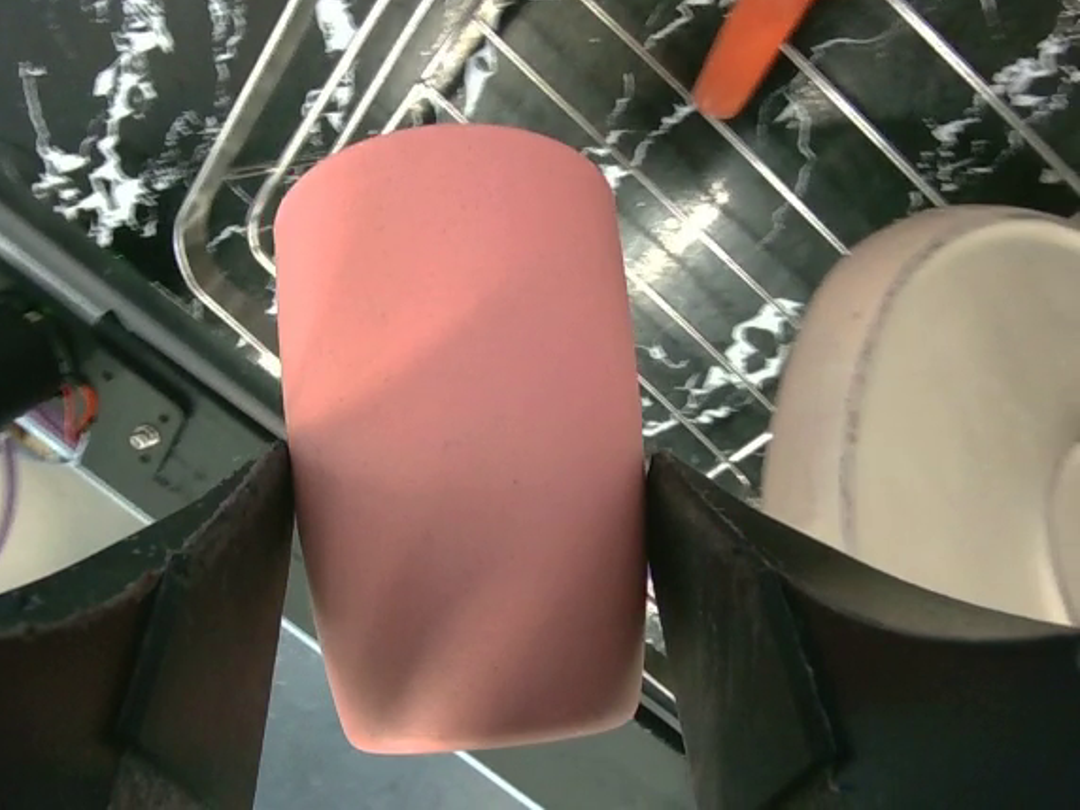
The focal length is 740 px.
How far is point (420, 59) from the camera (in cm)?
29.6
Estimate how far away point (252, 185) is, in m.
0.35
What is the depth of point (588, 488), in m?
0.12
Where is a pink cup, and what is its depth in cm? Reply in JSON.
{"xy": [457, 452], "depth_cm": 11.9}
